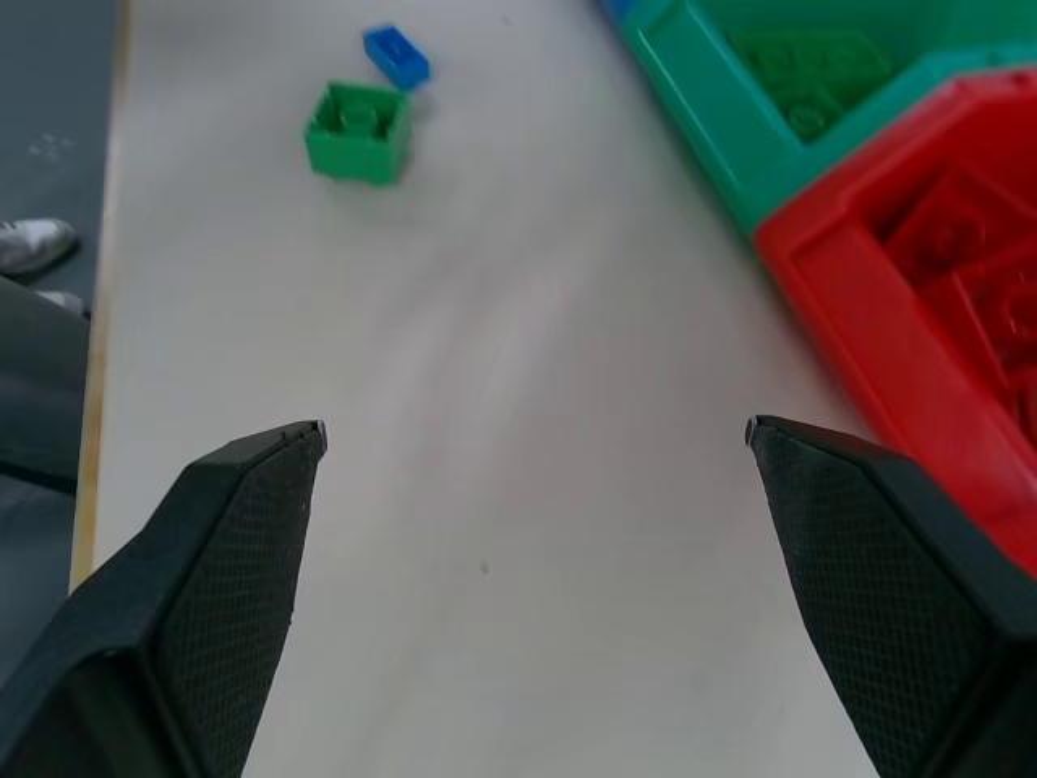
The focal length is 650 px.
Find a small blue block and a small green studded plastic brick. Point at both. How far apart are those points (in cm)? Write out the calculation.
Small blue block: pixel (401, 64), depth: about 26.7 cm
Small green studded plastic brick: pixel (358, 130), depth: about 23.5 cm
Gap in the image plane: about 4.2 cm
Depth gap = 26.7 - 23.5 = 3.2 cm
Total distance = sqrt(gap in the image plane^2 + depth gap^2) = sqrt(4.2^2 + 3.2^2) = 5.3 cm
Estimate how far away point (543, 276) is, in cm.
22.6
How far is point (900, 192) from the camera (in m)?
0.188
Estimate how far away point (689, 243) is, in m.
0.237
